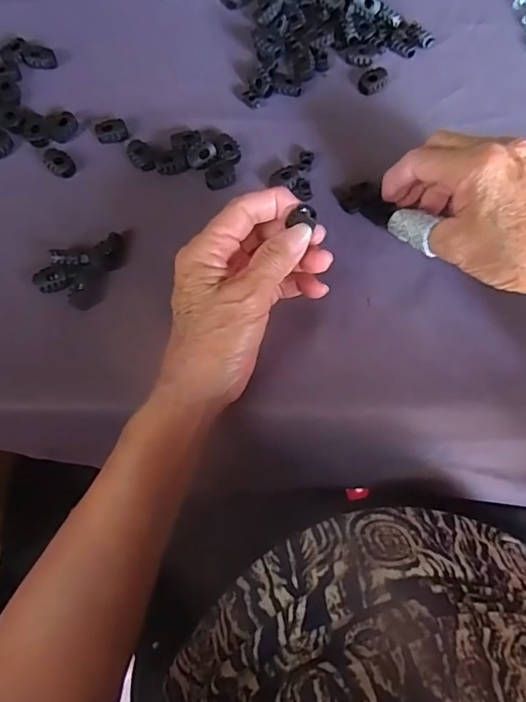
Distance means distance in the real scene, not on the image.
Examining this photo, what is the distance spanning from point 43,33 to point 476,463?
0.474 m

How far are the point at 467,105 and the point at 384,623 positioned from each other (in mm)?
369

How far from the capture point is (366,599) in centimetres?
28.4

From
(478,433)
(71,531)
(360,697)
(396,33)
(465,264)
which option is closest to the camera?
(360,697)

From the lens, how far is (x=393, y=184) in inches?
12.95

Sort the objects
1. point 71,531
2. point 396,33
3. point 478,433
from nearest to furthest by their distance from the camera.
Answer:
1. point 71,531
2. point 478,433
3. point 396,33

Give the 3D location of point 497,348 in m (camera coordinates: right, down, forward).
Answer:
(0.152, -0.002, 0.326)

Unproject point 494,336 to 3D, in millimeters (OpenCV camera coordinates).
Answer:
(151, -10, 327)

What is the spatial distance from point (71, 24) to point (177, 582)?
1.458 ft

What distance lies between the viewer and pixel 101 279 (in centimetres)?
34.5

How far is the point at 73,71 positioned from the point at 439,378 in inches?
14.19

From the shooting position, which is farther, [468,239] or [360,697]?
[468,239]

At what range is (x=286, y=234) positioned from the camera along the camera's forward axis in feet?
0.957

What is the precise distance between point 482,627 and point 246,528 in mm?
185

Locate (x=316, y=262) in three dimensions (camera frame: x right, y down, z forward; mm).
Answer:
(32, -53, 299)

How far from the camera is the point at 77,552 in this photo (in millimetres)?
258

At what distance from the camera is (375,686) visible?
0.236 metres

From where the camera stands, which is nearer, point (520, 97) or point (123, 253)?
point (123, 253)

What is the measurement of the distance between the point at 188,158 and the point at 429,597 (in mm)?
320

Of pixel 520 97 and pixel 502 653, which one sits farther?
pixel 520 97

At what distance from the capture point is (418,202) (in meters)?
0.349

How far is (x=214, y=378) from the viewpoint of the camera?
27.3 centimetres

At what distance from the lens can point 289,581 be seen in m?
0.313
